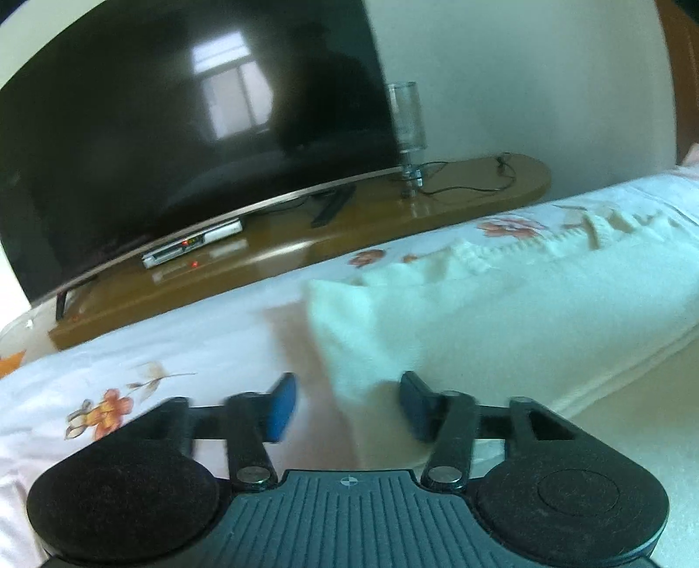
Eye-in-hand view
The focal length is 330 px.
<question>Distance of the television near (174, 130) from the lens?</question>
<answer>21.9 inches</answer>
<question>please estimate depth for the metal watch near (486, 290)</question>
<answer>no metal watch in this image</answer>
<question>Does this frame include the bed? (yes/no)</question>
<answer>yes</answer>
